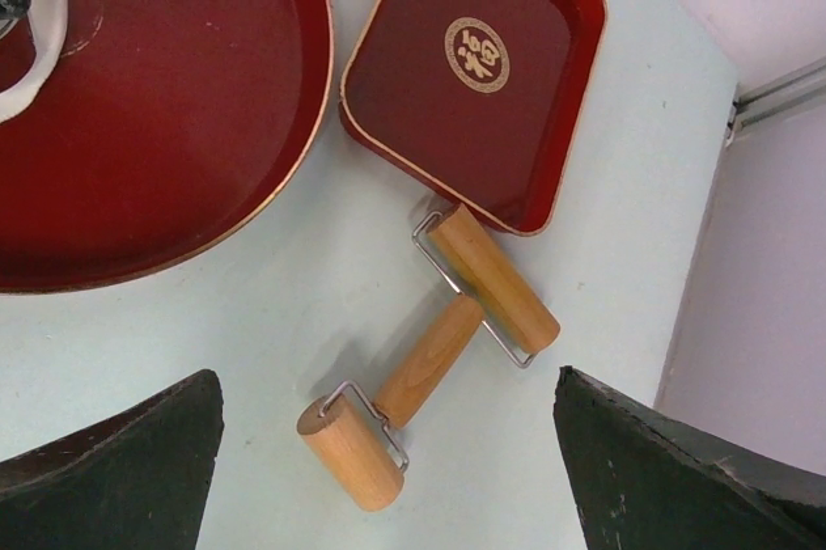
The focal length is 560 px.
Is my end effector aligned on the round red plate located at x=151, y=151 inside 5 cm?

no

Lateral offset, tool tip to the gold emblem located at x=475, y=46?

6 cm right

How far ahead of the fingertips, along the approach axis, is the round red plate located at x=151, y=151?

16 cm

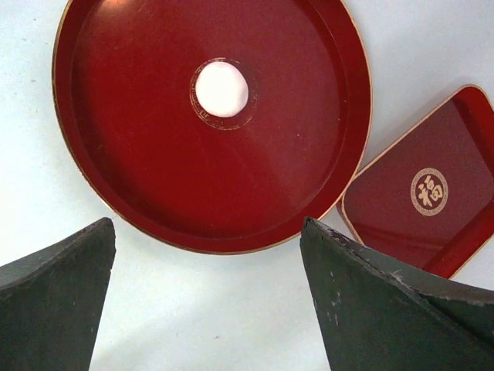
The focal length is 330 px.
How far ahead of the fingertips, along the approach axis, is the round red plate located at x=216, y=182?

12 cm

